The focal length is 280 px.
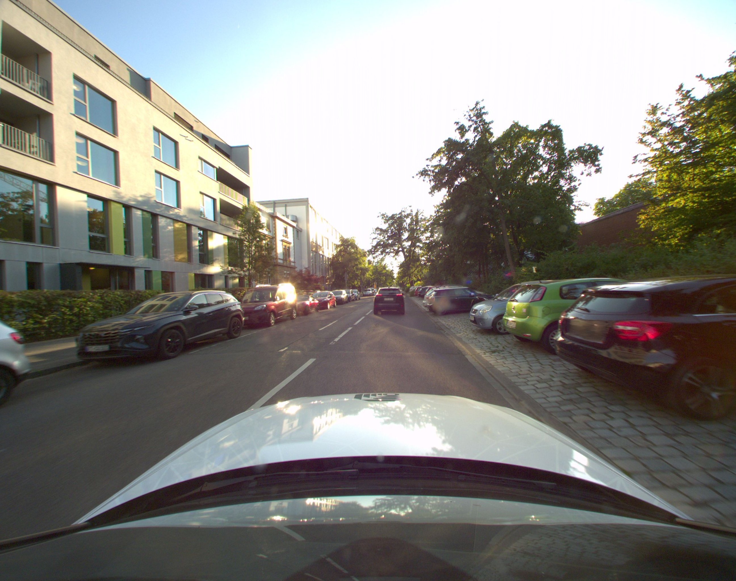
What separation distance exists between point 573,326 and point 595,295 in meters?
0.51

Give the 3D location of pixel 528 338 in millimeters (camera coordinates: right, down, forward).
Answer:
(3289, 1025, 5817)

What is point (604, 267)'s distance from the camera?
9.68 m

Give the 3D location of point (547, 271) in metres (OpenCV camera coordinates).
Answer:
(7.11, -0.69, 11.24)

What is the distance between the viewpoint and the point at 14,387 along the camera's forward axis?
3987 millimetres

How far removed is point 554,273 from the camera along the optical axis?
11.1 m

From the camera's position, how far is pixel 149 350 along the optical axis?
617cm

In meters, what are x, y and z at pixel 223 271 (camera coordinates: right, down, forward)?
(-13.70, -1.61, 25.12)

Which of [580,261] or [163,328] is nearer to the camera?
[163,328]

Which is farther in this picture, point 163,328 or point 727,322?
point 163,328

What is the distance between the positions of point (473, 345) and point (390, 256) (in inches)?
2303

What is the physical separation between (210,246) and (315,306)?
12.2 metres

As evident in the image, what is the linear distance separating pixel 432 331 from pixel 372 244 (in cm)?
5262

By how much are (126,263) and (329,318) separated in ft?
42.2

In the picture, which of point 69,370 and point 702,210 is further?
point 702,210

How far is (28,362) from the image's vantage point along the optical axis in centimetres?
423

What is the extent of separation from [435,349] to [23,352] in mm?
7244

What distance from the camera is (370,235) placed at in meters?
62.4

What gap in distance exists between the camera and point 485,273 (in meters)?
25.1

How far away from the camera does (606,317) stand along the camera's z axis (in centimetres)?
344

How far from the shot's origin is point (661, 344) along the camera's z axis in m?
2.90

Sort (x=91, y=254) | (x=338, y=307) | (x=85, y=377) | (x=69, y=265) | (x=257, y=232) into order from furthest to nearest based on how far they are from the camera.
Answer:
(x=257, y=232)
(x=338, y=307)
(x=91, y=254)
(x=69, y=265)
(x=85, y=377)

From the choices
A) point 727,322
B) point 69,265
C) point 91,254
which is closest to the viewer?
point 727,322
